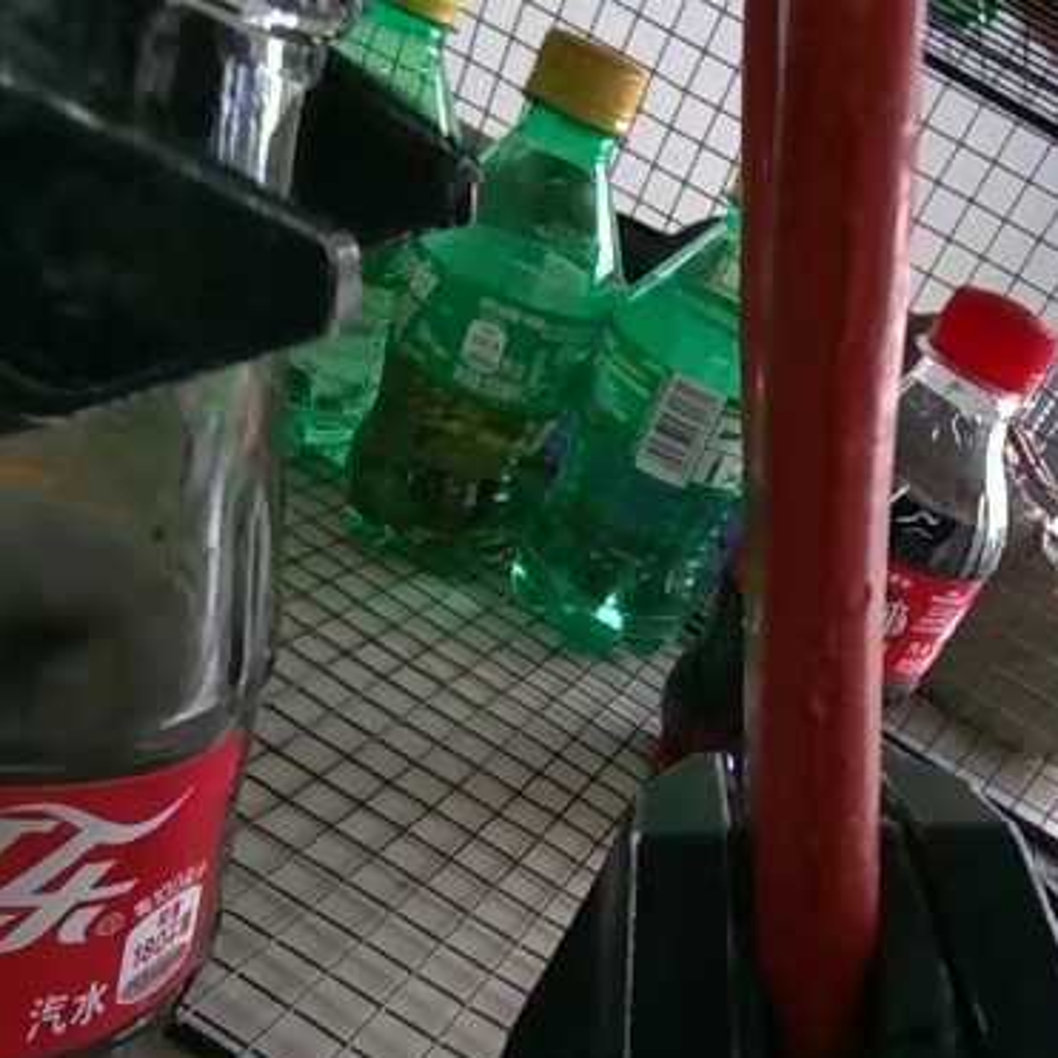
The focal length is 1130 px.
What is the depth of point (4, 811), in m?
0.103
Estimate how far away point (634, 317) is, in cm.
31.0
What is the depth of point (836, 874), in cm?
6.5
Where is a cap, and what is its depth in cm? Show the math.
Pixel: (583, 78)
Opposite edges: (537, 56), (636, 105)
Size in the image = √((636 − 537)² + (105 − 56)²) = 110 px
Real size ≈ 2.9 cm
Depth = focal length × real size ÷ size in the image = 1130 × 2.9 ÷ 110 = 29.8 cm
